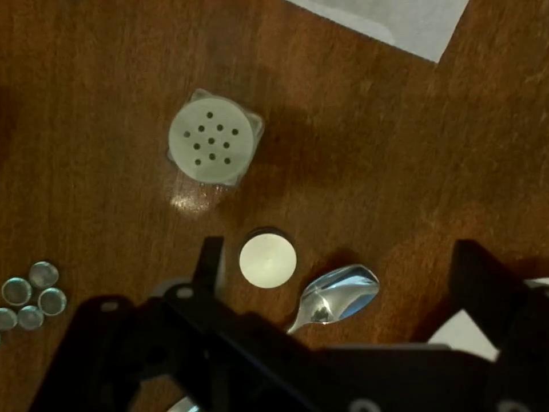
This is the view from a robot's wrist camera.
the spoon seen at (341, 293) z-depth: 30 centimetres
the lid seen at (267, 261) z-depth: 30 centimetres
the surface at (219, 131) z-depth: 19 centimetres
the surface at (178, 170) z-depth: 30 centimetres
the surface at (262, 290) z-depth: 32 centimetres
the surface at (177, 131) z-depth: 19 centimetres
